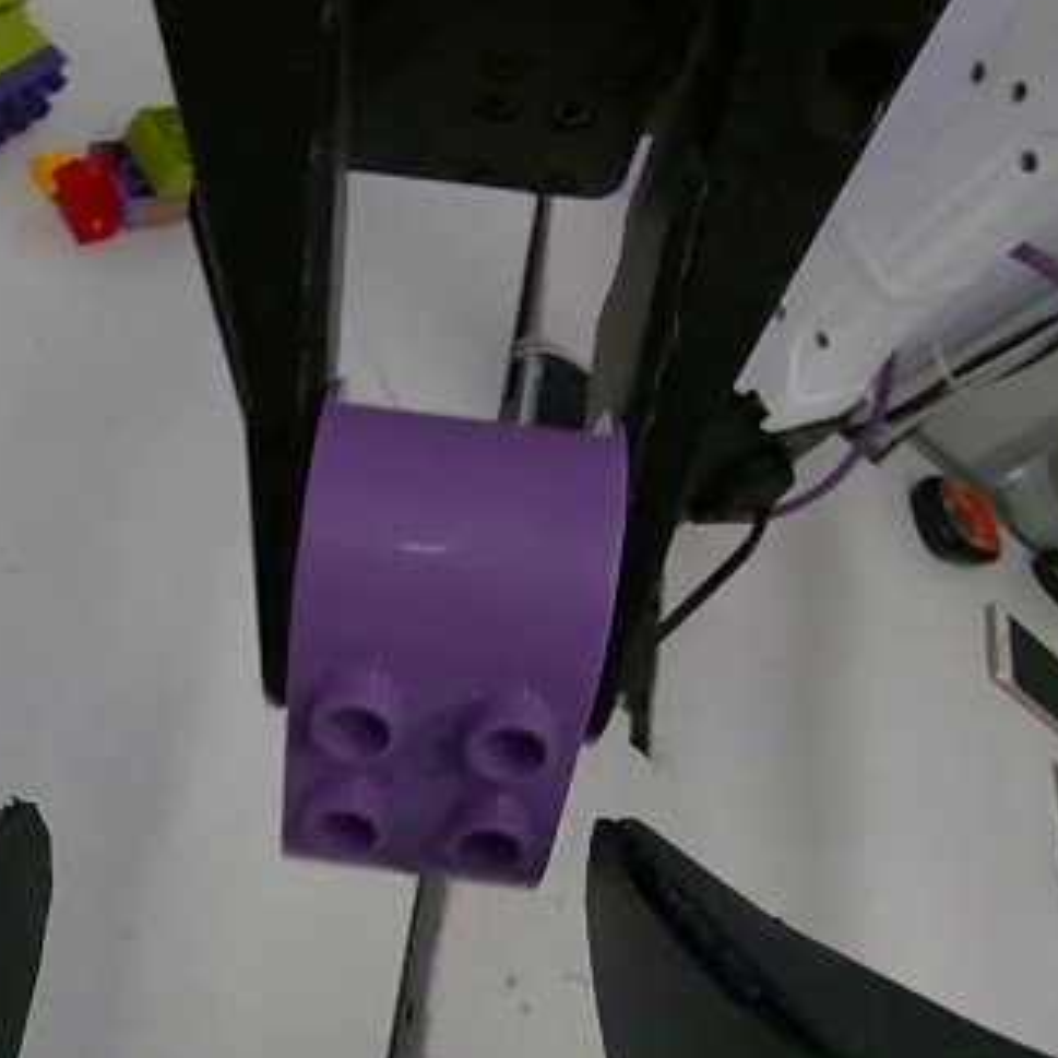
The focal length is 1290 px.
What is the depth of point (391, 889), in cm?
50.3
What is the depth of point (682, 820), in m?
0.644
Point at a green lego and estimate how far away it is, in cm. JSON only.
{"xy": [158, 171], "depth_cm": 54.1}
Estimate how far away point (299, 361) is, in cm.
13.3
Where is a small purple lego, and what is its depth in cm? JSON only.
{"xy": [14, 96], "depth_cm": 51.0}
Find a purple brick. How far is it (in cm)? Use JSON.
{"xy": [456, 561], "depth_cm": 12.5}
